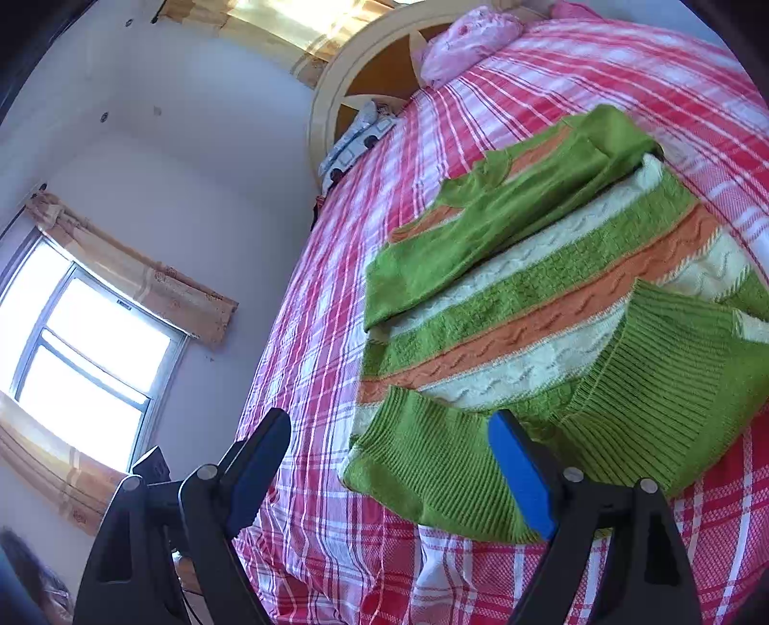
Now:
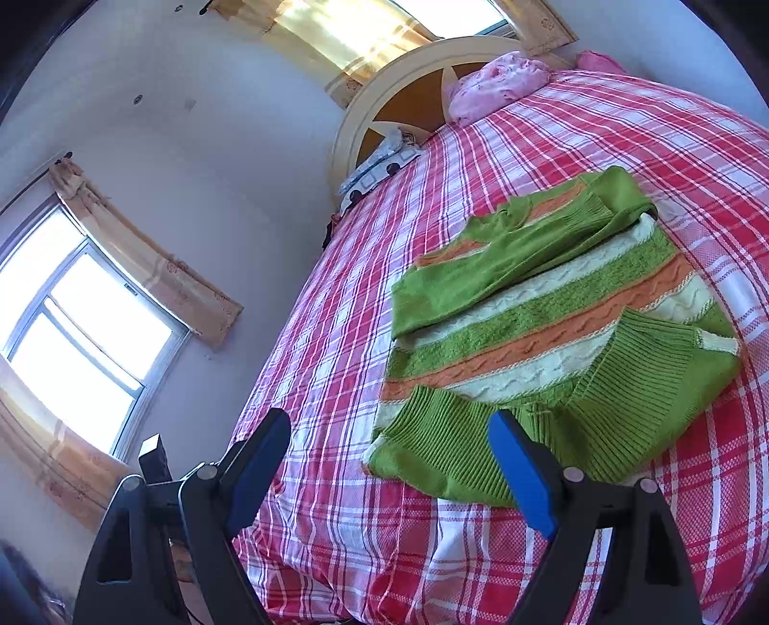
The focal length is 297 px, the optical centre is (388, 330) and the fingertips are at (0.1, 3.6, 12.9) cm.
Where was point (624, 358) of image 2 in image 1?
[639, 353]
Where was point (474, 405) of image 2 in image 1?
[451, 412]
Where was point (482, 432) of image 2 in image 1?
[461, 448]
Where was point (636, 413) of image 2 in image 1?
[656, 435]
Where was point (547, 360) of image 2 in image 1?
[538, 354]
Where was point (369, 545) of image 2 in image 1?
[357, 561]
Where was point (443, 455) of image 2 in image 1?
[418, 473]
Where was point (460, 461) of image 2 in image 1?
[436, 482]
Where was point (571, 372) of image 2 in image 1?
[569, 372]
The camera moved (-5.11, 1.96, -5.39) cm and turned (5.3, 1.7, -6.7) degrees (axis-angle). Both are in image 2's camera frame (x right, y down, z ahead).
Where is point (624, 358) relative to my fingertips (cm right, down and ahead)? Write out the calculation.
Same point in image 1: (639, 353)
Lens distortion: large, but it mostly cancels out here
Without the rotation = (639, 353) rotated by (-5.3, -1.7, 6.7) degrees = (622, 409)
Shift in y = 409 - 358 = 51 px
Pixels from centre = 409 - 330 = 79 px
Depth = (focal length · move down - pixels from centre · move ahead) / shift = (297 · 1.96 - 79 · (-5.39)) / 51 = (582.12 - (-425.81)) / 51 = 1007.93 / 51 = 19.8 cm
Right of the camera ≈ 20.7 cm
Down from the camera ≈ 2.5 cm
From the fingertips = (right, down, depth) - fingertips = (20.7, 2.5, 19.8) - (0.1, 3.6, 12.9) = (20.6, -1.1, 6.9) cm
Would closing now pinch that exact spot? no
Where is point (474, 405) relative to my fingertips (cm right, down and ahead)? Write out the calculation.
Same point in image 1: (451, 412)
Lens distortion: small
Without the rotation = (451, 412) rotated by (-5.3, -1.7, 6.7) degrees = (432, 448)
Shift in y = 448 - 405 = 43 px
Pixels from centre = 448 - 330 = 118 px
Depth = (focal length · move down - pixels from centre · move ahead) / shift = (297 · 1.96 - 118 · (-5.39)) / 43 = (582.12 - (-636.02)) / 43 = 1218.14 / 43 = 28.3 cm
Right of the camera ≈ 8.7 cm
Down from the camera ≈ 7.5 cm
From the fingertips = (right, down, depth) - fingertips = (8.7, 7.5, 28.3) - (0.1, 3.6, 12.9) = (8.6, 3.9, 15.4) cm
Would closing now pinch that exact spot? no
